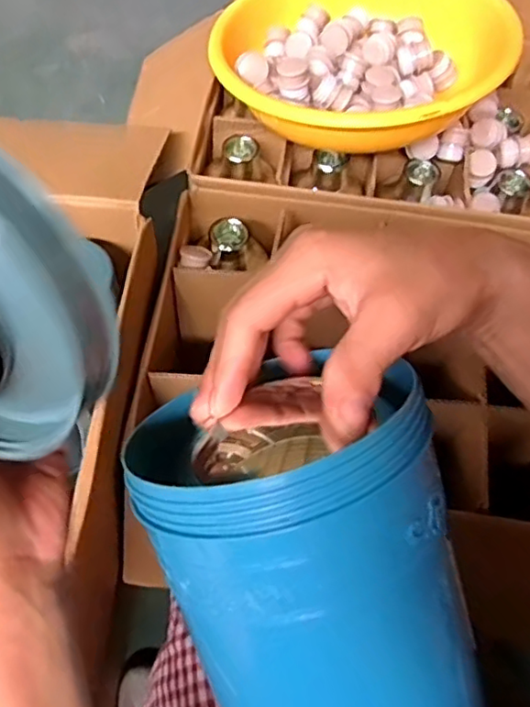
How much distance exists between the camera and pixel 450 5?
0.783 m

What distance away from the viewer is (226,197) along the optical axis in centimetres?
75.8

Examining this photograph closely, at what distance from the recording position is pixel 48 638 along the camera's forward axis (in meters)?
0.239

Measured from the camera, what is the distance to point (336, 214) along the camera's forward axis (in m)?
0.737

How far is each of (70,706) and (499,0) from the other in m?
0.821

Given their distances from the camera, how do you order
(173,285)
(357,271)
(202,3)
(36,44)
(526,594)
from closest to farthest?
(357,271)
(526,594)
(173,285)
(36,44)
(202,3)

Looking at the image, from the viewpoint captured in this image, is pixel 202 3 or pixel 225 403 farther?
pixel 202 3

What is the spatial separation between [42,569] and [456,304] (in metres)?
0.196

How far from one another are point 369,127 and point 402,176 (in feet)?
0.490

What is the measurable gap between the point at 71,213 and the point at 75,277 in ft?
1.552

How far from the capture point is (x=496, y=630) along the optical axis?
2.088ft

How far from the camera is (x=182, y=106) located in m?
0.830

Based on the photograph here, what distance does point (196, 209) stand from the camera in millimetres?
765

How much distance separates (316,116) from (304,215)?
0.113m

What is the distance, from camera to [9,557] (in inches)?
9.13

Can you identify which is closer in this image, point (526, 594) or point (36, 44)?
point (526, 594)

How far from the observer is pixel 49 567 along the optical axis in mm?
246

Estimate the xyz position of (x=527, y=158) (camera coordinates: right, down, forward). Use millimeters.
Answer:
(329, -245, 782)

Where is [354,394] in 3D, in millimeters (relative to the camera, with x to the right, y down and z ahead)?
(33, 15, 227)

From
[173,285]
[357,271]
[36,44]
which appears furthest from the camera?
[36,44]

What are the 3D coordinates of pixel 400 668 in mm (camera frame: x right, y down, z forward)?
(57, 132, 257)

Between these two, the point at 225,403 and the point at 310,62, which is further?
the point at 310,62

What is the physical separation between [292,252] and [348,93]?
1.917 feet
